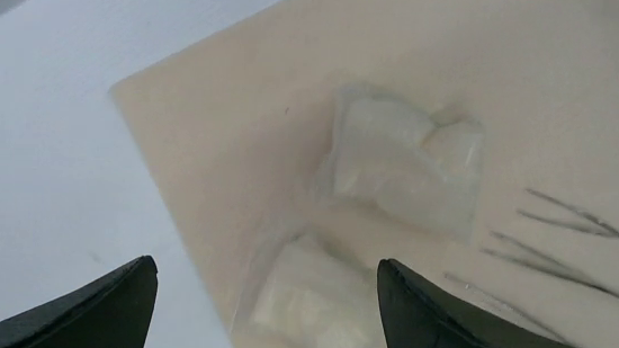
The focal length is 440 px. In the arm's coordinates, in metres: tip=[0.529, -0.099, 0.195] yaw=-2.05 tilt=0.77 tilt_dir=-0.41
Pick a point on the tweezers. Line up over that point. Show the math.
Tweezers: at (598, 226)
Going straight down, the gripper lands at: (294, 212)
Offset right in the image ≈ 0.214 m
Offset up in the image ≈ -0.007 m
Image right, in the arm's axes = (cos(yaw), sin(yaw)) = (cos(-2.05), sin(-2.05)) = (-0.461, -0.887)
Image up, in the arm's axes = (-sin(yaw), cos(yaw)) = (0.887, -0.461)
Move = offset right · image right + offset up · image up = 0.214 · (-0.461, -0.887) + (-0.007) · (0.887, -0.461) = (-0.105, -0.187) m
Goal = tip + move = (0.529, -0.099) + (-0.105, -0.187) = (0.424, -0.286) m
Distance to move = √((-0.105)² + (-0.187)²) = 0.214 m
Lined up before the move (within 0.02 m)? 0.214 ≥ 0.02, so no
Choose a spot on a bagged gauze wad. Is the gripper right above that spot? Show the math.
Bagged gauze wad: at (405, 164)
Going straight down, the gripper lands at: (294, 212)
Offset right in the image ≈ 0.078 m
Offset up in the image ≈ 0.035 m
Image right, in the arm's axes = (cos(yaw), sin(yaw)) = (cos(-2.05), sin(-2.05)) = (-0.461, -0.887)
Image up, in the arm's axes = (-sin(yaw), cos(yaw)) = (0.887, -0.461)
Move = offset right · image right + offset up · image up = 0.078 · (-0.461, -0.887) + 0.035 · (0.887, -0.461) = (-0.005, -0.085) m
Goal = tip + move = (0.529, -0.099) + (-0.005, -0.085) = (0.524, -0.184) m
Distance to move = √((-0.005)² + (-0.085)²) = 0.085 m
Lined up (within 0.02 m)? 0.085 ≥ 0.02, so no
